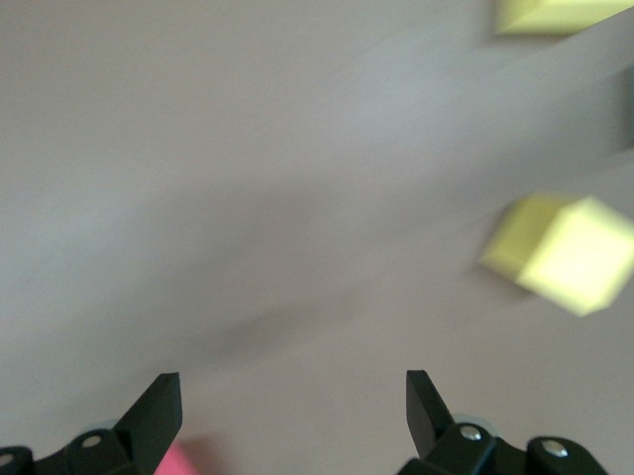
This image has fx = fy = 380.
- What depth would a depth sensor at the camera report for the surface at (257, 284)? Measure in metres. Number only.
= 0.325
- Find the distance between the surface at (141, 252) and the camera. Measure in metres. Number only.
= 0.317
- How far does the camera sit from the surface at (167, 77)? Measure in metres. Number only.
= 0.290
- how far the surface at (141, 252) from the surface at (167, 77)
Measure in metres. Number only.
= 0.141
- Please give distance of the surface at (219, 226) from the surface at (68, 83). Measure in metres. Number only.
= 0.156
- Is the gap between the camera and the surface at (81, 384) smaller than 0.7 m? (yes/no)
= yes
